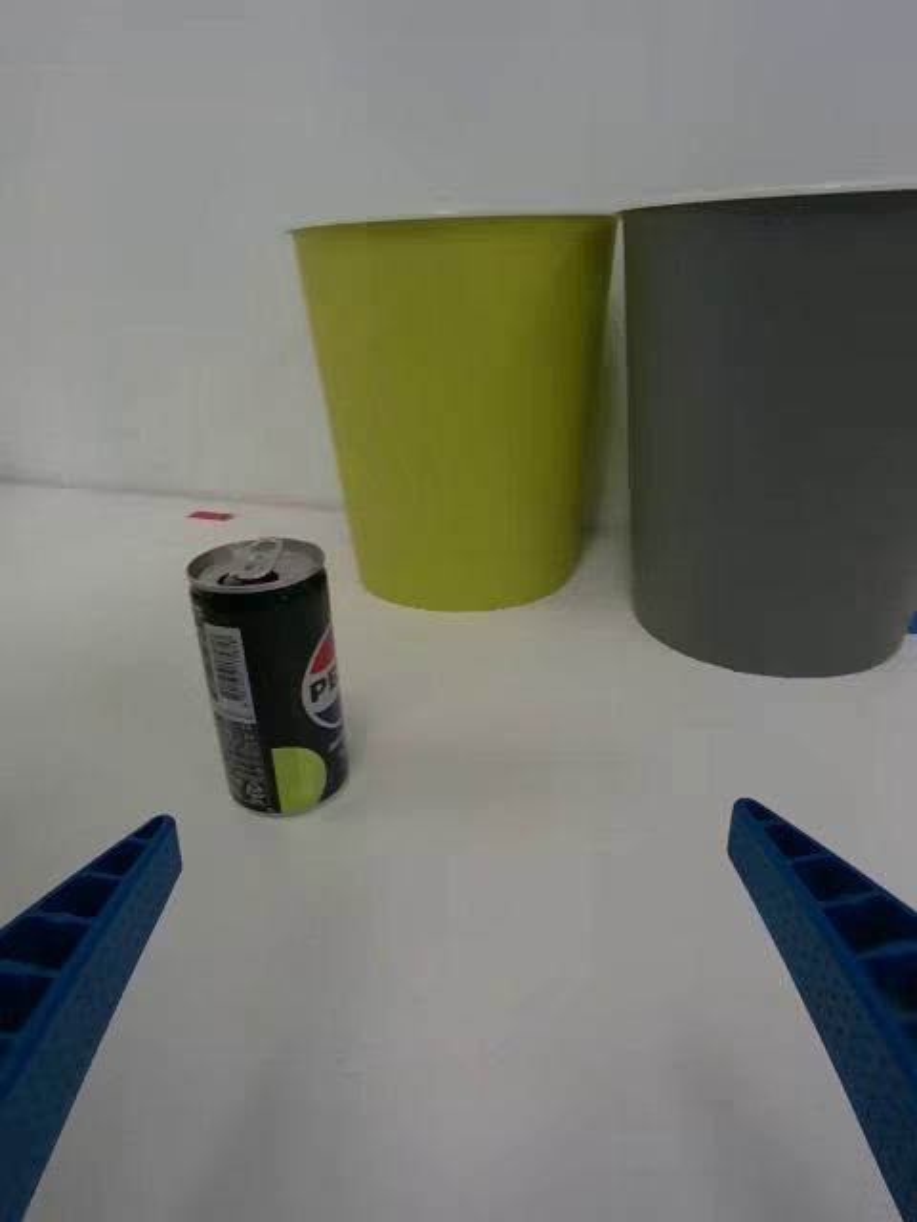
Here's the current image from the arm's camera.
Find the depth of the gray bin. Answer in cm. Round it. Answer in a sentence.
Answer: The gray bin lies at roughly 33 centimeters from the camera.
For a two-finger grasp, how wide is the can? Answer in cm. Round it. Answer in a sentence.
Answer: Side to side, the width of the can is about 5 centimeters.
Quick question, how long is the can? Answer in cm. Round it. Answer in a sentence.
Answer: The span of the can along its longest direction is 11 centimeters.
